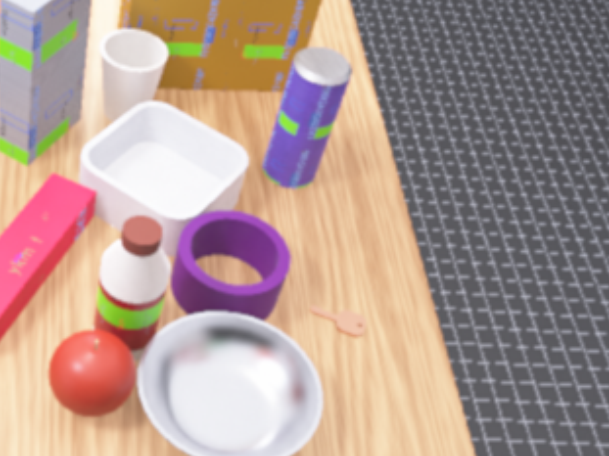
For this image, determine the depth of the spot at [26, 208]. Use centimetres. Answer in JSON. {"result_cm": 81.3}
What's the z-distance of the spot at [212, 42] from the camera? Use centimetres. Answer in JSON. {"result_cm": 99.5}
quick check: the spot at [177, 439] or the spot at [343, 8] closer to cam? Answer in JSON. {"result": "spot at [177, 439]"}
